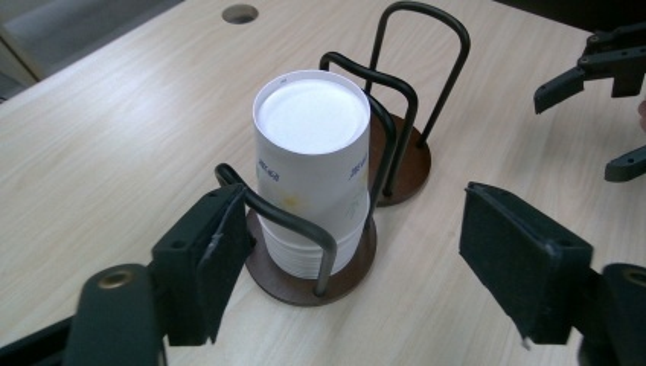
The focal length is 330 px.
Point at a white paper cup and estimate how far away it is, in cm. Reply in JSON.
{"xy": [310, 104], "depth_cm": 16.1}
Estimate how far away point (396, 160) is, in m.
0.242
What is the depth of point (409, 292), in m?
0.251
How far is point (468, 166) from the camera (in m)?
0.317
